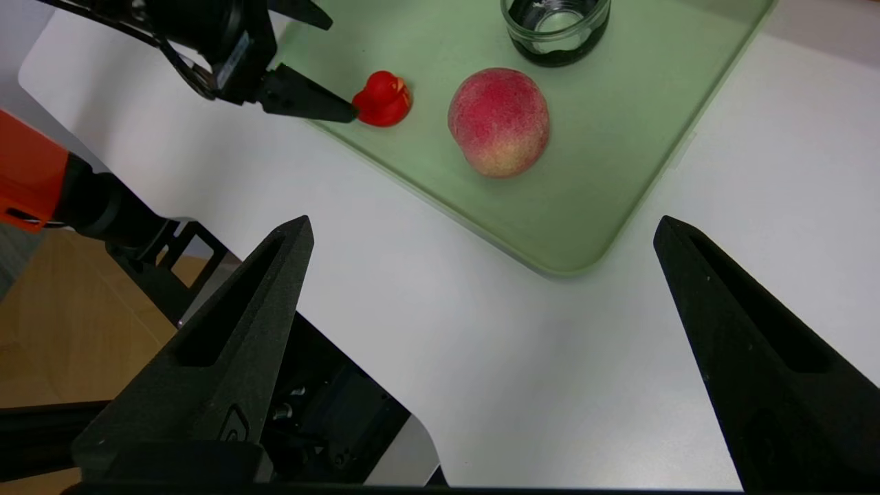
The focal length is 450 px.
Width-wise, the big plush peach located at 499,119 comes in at 66 mm.
